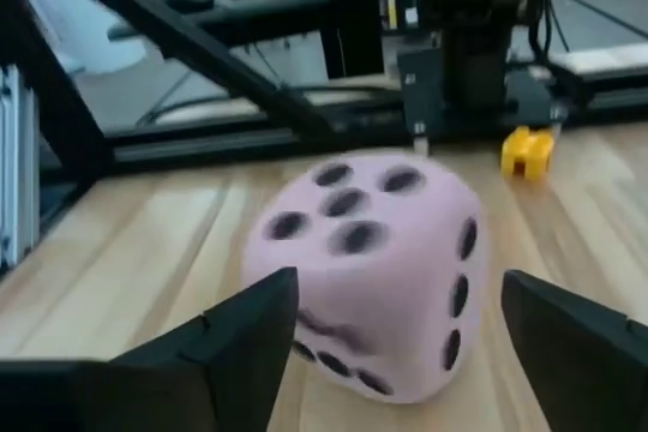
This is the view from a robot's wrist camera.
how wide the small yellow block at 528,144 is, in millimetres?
Approx. 33 millimetres.
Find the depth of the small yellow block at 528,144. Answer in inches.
Approx. 11.1 inches.
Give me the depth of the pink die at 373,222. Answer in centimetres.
Approx. 12.8 centimetres.
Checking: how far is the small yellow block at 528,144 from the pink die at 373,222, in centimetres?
Approx. 20.0 centimetres.
